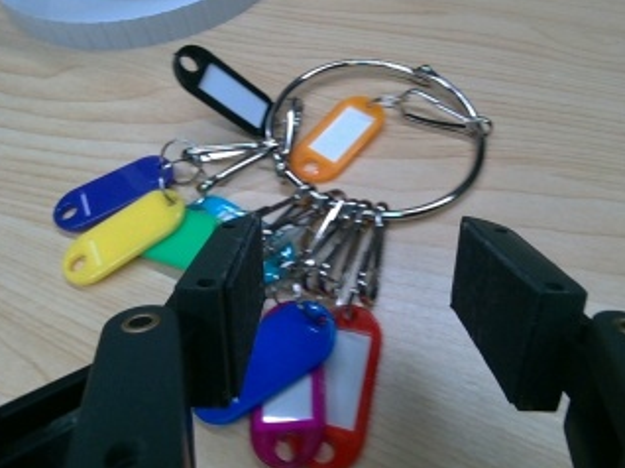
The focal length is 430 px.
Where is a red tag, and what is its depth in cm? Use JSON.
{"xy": [348, 378], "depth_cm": 12.3}
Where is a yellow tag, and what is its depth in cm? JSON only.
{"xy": [120, 234], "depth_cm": 15.1}
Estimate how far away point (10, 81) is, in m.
0.207
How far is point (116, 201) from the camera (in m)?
0.162
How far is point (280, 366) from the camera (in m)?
0.122
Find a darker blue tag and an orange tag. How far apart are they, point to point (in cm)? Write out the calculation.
Darker blue tag: at (109, 191), depth ≈ 16.4 cm
Orange tag: at (337, 136), depth ≈ 17.4 cm
Offset across the image ≈ 9.1 cm
Depth offset = 17.4 - 16.4 = 1.0 cm
Distance = √(offset across the image² + depth offset²) = √(9.1² + 1.0²) = 9.2 cm
